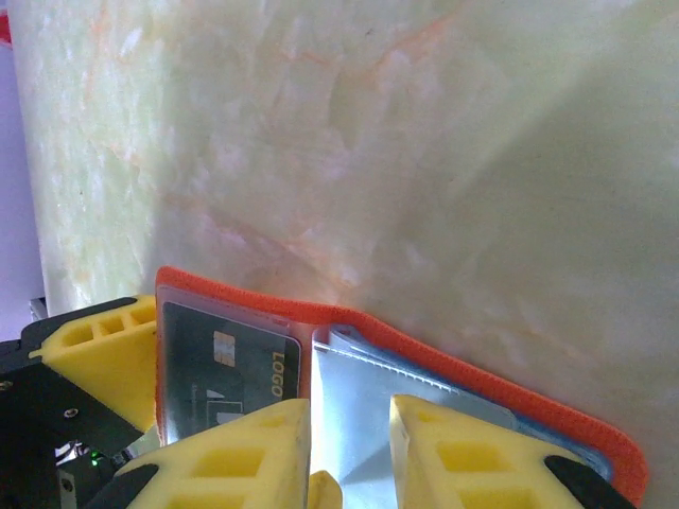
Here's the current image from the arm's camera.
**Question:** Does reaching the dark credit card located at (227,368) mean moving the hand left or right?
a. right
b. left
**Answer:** b

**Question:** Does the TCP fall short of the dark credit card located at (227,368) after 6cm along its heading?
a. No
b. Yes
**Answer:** a

